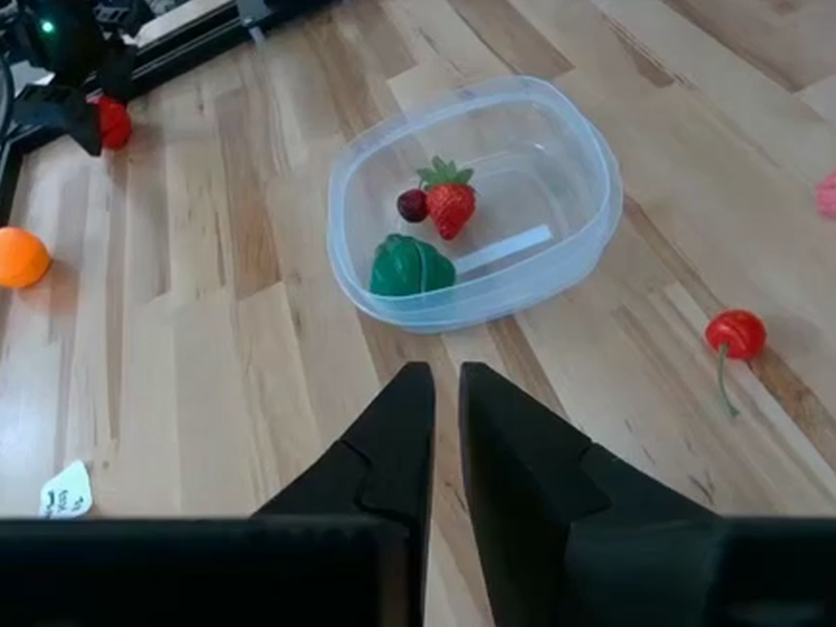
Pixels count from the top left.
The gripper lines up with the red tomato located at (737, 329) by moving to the right.
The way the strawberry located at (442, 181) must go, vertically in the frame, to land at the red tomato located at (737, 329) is down.
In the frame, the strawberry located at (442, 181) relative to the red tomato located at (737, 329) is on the left.
